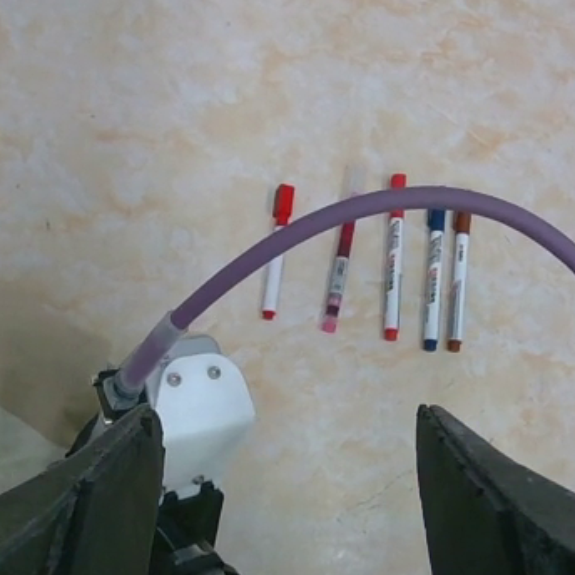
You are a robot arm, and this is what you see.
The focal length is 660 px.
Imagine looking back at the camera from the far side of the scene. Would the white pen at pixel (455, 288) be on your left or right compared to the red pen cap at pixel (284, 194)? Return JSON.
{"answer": "left"}
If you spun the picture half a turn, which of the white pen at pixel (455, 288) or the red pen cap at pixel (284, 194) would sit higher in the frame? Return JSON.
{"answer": "the white pen"}
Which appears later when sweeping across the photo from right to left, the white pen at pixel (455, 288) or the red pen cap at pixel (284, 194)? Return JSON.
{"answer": "the red pen cap"}
